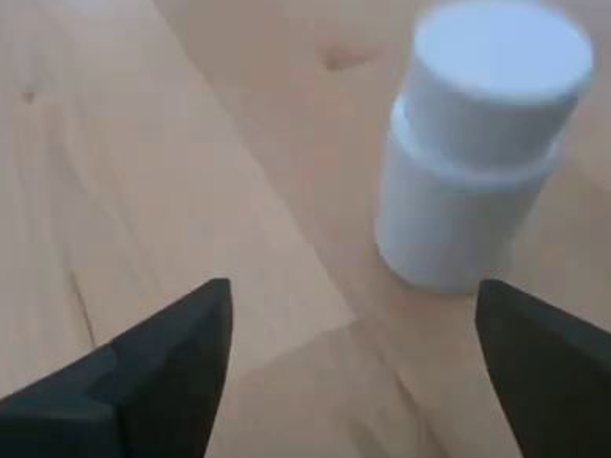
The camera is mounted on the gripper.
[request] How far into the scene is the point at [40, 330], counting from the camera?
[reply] From where the picture was taken, the point at [40, 330] is about 6.5 in away.
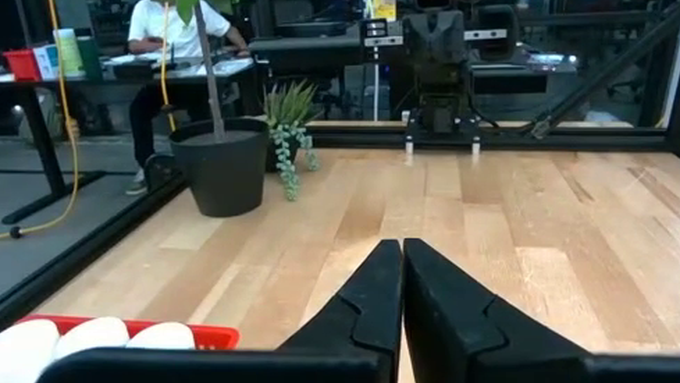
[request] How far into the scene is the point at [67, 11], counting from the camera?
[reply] From where the picture was taken, the point at [67, 11] is about 131.7 in away.
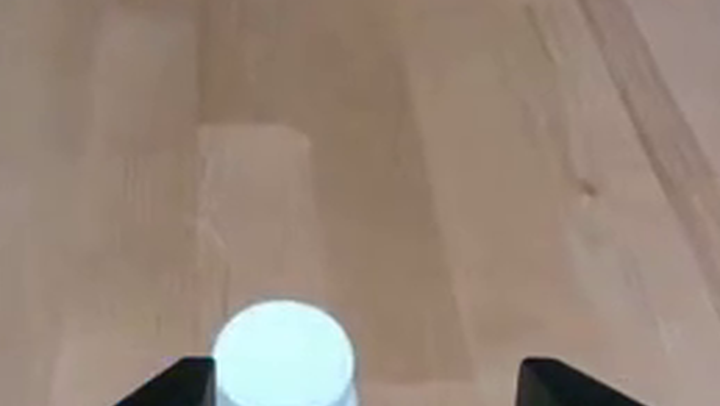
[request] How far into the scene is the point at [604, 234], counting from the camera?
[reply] From where the picture was taken, the point at [604, 234] is about 13.9 in away.
